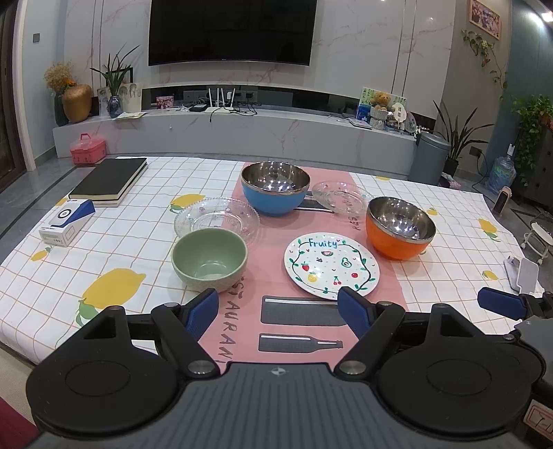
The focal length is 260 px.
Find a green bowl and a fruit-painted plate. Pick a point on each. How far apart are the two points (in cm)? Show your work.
Green bowl: pixel (210, 258), depth ≈ 36.0 cm
Fruit-painted plate: pixel (323, 262), depth ≈ 39.2 cm
Difference across the image ≈ 16.7 cm
Depth difference = 39.2 − 36.0 = 3.2 cm
Total distance = √(difference across the image² + depth difference²) = √(16.7² + 3.2²) = 17.0 cm
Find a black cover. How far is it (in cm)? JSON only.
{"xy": [110, 178], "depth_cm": 51.1}
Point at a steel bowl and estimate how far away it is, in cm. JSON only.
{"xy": [386, 216], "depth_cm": 43.6}
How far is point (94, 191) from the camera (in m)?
0.460
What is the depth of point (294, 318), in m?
0.311
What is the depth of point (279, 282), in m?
0.358
